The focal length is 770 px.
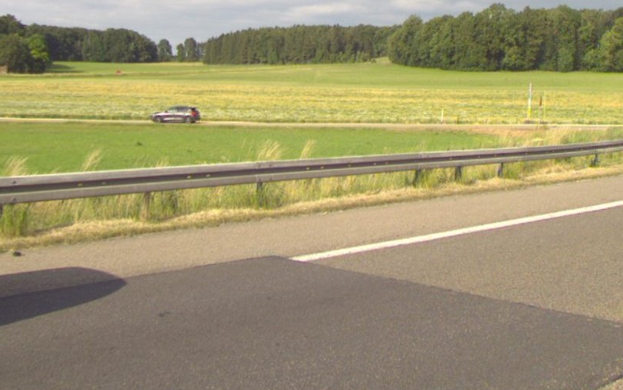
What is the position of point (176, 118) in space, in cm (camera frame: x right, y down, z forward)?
(-1183, -645, 6650)

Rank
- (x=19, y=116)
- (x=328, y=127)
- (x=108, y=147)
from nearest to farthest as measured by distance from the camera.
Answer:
(x=108, y=147) < (x=328, y=127) < (x=19, y=116)

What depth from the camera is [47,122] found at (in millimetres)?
65787

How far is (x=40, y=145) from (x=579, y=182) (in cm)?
3605

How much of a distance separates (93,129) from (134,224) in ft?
176

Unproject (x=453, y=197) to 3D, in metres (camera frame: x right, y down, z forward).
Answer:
(2.46, 0.03, 13.62)

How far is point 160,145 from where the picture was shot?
4557 cm

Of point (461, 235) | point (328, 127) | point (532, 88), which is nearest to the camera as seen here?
point (461, 235)

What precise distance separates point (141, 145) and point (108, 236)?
36.9 m

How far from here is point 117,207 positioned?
1012 centimetres

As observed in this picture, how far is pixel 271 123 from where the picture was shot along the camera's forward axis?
64188 millimetres

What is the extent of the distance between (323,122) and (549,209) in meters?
55.1

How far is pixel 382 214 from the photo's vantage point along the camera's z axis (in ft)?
36.8

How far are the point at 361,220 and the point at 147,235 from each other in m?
3.01

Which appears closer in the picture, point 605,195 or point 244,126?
point 605,195

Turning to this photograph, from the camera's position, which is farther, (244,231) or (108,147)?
(108,147)

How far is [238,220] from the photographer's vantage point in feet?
35.2

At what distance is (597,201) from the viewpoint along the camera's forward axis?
1324cm

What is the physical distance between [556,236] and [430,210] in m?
2.66

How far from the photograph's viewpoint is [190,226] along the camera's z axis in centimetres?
1015

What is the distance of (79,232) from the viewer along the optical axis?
9.14 meters

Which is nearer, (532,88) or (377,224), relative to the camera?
(377,224)

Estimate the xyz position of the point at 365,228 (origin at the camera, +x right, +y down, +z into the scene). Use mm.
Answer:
(694, 401, 10076)
